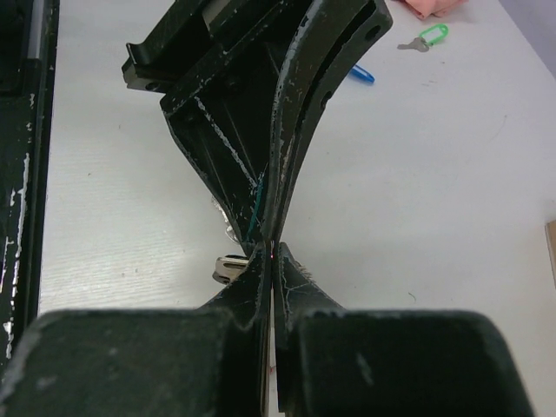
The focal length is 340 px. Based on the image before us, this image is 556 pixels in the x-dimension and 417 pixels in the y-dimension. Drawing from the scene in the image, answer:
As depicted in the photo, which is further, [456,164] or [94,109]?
[456,164]

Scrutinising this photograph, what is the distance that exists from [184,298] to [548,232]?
15.65 inches

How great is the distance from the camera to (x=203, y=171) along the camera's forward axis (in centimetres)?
16.2

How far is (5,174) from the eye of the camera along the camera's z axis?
11.06 inches

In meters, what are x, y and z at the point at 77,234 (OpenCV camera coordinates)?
(-0.163, 0.020, 0.274)

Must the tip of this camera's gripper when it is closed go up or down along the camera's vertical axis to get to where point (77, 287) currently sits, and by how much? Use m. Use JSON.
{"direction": "down", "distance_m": 0.042}

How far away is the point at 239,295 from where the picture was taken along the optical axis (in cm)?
8.7

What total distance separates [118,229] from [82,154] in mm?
84

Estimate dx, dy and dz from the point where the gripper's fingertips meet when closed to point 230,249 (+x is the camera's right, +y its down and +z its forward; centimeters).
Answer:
(-3.9, 1.8, 14.5)

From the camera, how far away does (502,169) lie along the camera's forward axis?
413 mm

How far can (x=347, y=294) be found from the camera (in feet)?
0.982

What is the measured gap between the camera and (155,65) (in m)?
0.140

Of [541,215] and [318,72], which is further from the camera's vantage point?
[541,215]

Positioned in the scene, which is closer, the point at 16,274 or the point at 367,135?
the point at 16,274

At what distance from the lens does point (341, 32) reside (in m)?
0.125

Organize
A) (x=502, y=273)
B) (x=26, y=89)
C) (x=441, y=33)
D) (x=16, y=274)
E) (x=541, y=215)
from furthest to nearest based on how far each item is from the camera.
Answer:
1. (x=441, y=33)
2. (x=541, y=215)
3. (x=502, y=273)
4. (x=26, y=89)
5. (x=16, y=274)

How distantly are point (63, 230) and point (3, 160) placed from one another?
0.278ft

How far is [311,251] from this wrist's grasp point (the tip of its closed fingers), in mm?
165

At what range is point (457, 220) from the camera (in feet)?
1.190

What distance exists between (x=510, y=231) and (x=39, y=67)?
1.719ft

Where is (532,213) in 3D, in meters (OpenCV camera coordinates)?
(0.297, 0.004, 0.391)

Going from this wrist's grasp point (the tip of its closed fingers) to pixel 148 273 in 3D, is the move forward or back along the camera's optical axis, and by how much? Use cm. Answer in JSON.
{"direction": "forward", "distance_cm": 12.3}

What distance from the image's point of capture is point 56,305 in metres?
0.249

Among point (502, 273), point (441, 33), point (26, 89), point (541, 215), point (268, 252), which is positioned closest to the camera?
point (268, 252)

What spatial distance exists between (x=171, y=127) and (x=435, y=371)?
0.152 metres

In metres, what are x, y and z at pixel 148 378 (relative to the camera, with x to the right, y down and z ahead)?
(-0.012, 0.015, 0.030)

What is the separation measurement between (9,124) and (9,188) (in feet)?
0.220
